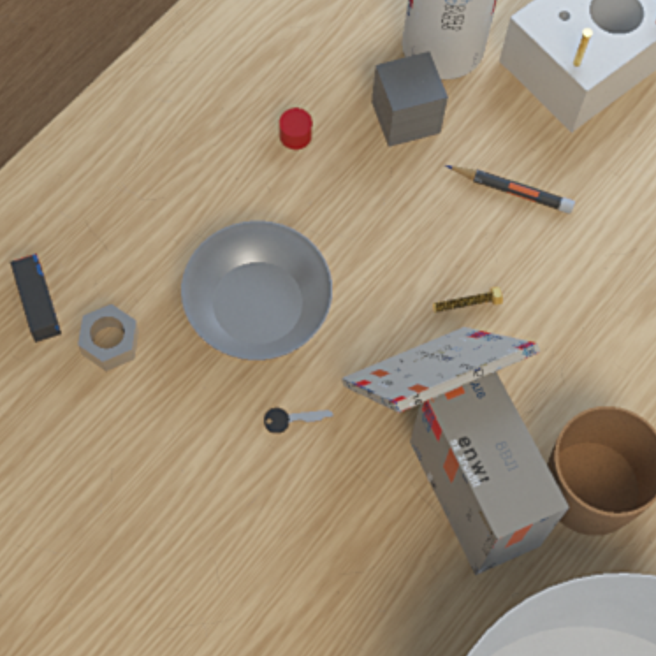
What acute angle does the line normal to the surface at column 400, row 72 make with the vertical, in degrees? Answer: 0
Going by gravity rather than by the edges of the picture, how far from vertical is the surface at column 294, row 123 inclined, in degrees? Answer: 89
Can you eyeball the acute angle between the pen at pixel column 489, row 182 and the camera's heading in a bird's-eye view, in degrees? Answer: 74
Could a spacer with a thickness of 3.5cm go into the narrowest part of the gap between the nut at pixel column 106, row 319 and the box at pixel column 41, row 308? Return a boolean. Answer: false
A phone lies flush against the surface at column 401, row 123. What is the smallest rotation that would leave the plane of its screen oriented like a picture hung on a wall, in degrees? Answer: 0
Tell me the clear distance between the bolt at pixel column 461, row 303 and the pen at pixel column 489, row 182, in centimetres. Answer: 7.7
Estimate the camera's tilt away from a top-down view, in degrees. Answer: 22
